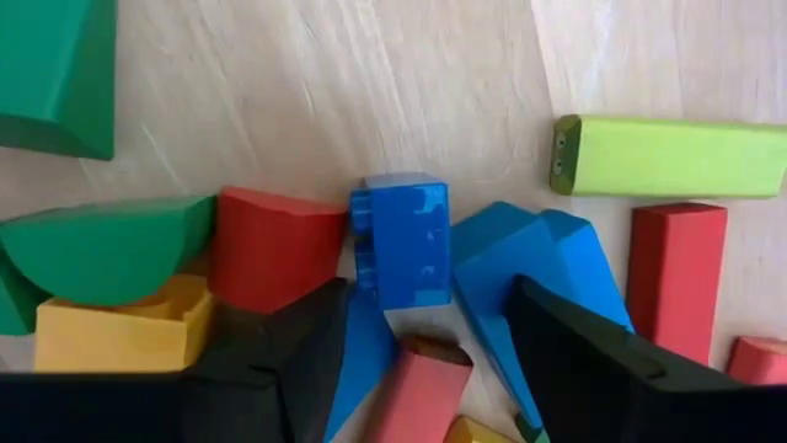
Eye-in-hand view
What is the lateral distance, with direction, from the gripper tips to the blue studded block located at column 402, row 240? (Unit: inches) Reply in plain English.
Close to 0.3 inches to the left.

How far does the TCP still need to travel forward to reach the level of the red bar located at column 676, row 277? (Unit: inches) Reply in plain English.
About 0.7 inches.

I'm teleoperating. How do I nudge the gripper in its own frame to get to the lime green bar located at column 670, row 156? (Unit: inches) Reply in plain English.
To get to the lime green bar located at column 670, row 156: 2.8 inches to the right, 1.3 inches up and 0.8 inches forward.

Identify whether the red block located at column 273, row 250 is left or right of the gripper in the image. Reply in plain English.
Left, judging by the image.

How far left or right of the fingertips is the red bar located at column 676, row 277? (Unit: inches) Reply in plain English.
3.2 inches to the right to line up with the red bar located at column 676, row 277.

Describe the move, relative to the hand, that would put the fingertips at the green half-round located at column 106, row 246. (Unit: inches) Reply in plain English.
2.8 inches to the left, 0.9 inches up and 0.8 inches back from the fingertips.

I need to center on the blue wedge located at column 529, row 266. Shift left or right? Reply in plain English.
That's right.

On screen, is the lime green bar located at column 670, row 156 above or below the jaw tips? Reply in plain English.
In the photo, the lime green bar located at column 670, row 156 is above the jaw tips.

